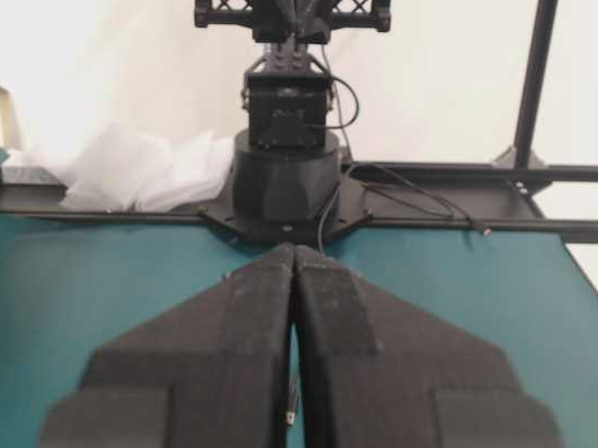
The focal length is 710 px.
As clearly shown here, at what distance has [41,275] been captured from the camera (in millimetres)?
624

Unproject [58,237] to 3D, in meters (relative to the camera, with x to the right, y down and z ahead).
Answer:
(-0.236, 0.013, 0.680)

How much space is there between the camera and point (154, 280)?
0.62m

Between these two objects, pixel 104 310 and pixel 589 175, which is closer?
pixel 104 310

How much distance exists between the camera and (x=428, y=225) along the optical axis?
2.351 ft

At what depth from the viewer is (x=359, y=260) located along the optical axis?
662 millimetres

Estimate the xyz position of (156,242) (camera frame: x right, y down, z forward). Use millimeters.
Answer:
(-137, 18, 677)

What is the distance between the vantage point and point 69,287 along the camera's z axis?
61.1 cm

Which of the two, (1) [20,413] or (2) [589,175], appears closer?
(1) [20,413]

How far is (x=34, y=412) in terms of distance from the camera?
1.588ft

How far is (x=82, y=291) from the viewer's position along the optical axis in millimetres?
607

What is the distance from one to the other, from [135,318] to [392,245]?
0.26 m

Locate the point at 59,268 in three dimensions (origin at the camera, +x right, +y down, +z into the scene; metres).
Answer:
(-0.219, 0.041, 0.635)

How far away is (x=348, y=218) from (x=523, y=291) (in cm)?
18.0

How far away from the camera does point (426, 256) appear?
671 mm

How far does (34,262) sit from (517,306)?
43.3cm

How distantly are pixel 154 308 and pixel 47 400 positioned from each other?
125 millimetres

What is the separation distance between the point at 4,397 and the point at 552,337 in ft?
1.39

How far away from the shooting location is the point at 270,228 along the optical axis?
0.69m

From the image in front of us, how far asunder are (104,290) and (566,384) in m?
0.38
